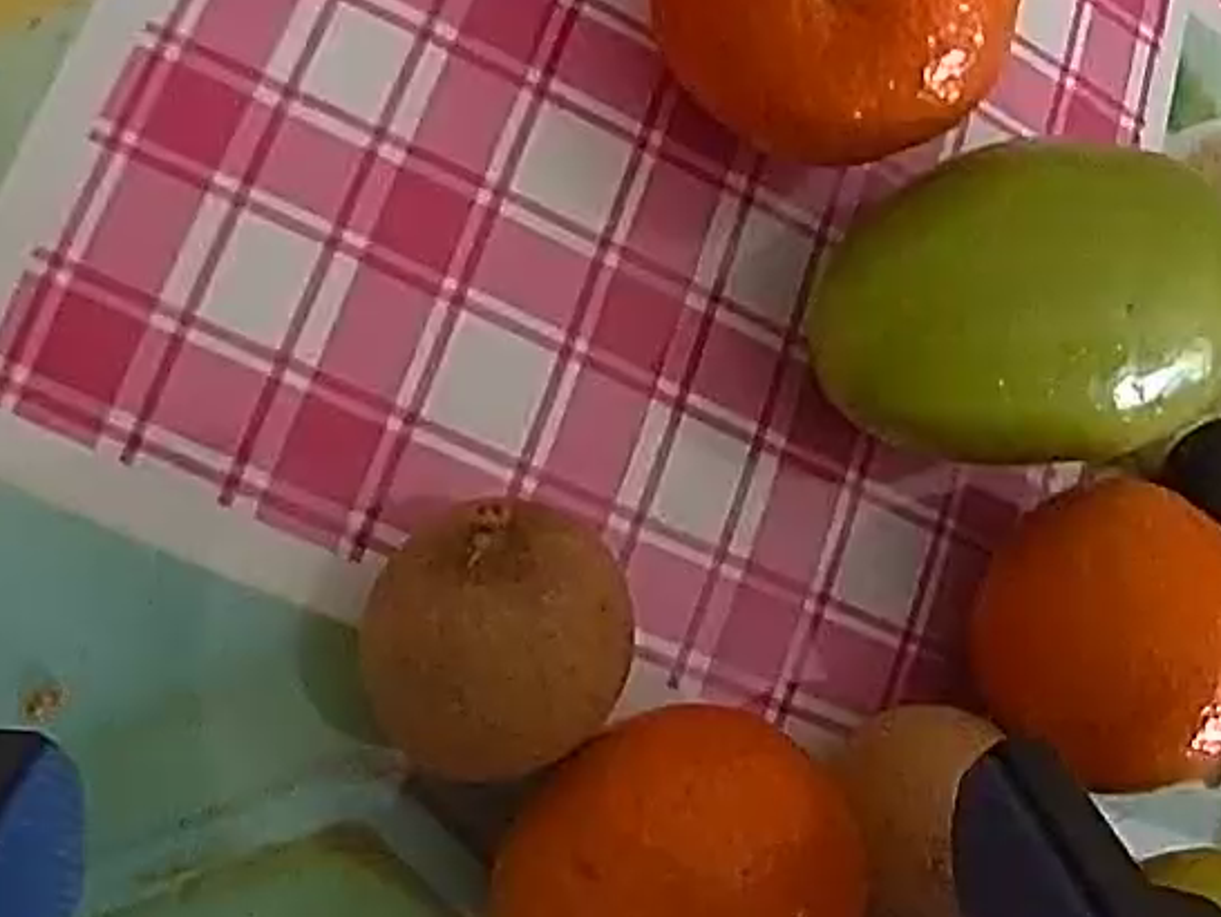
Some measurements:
Operator: Seen from the camera, does reaching the brown kiwi from its right put the hand between the glossy orange mandarin at (680, 895) and the brown kiwi?
A. no
B. yes
Robot: B. yes
Operator: If someone looked at this image through the back of the sheet, on which side of the brown kiwi would they see the glossy orange mandarin at (680, 895), left or right?
A. left
B. right
Robot: A. left
